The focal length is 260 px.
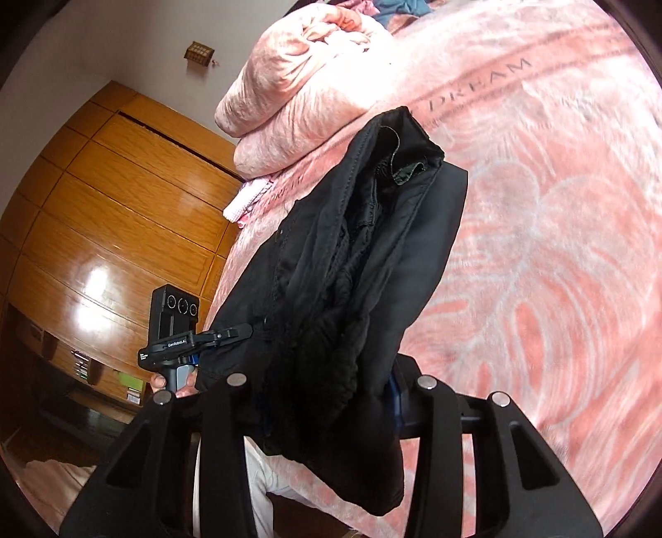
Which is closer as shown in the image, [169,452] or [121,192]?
[169,452]

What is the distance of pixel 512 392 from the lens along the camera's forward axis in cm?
12.6

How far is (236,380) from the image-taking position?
78 millimetres

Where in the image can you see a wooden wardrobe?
[104, 207]

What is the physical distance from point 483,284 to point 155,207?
220.7 centimetres

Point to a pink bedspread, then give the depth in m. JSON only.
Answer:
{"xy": [538, 207], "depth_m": 0.156}

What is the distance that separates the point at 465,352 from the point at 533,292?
0.229ft

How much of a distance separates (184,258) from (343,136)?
172.7cm

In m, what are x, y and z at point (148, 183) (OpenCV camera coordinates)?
(-1.538, -0.735, 1.623)

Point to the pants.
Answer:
(356, 257)

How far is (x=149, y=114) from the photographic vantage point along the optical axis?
5.331ft

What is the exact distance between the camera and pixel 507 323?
5.94 inches

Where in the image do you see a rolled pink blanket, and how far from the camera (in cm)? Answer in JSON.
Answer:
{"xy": [298, 83], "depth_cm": 53.7}

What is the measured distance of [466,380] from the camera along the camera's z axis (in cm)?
15.8

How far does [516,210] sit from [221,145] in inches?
102.87

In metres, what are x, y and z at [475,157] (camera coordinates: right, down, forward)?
(0.158, -0.128, 0.229)

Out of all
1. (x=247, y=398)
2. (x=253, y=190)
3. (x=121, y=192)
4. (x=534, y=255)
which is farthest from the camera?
(x=121, y=192)

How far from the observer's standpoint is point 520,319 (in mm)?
143

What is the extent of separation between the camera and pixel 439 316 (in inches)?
7.94

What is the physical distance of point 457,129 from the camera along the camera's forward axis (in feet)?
0.871

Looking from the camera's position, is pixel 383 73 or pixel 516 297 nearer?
pixel 516 297
